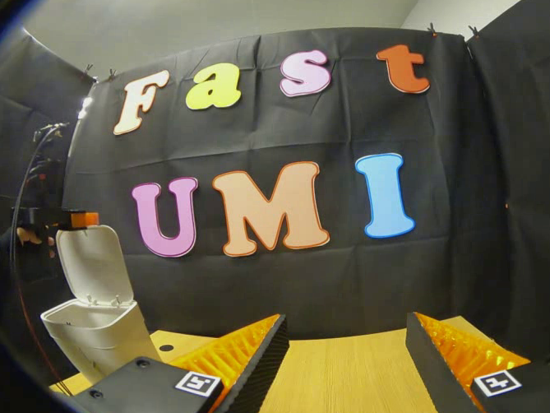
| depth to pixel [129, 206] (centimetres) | 93 |
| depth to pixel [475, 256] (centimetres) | 72 |
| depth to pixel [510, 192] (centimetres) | 69 |
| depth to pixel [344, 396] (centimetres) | 44 |
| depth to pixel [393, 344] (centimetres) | 64 |
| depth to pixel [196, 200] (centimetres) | 93 |
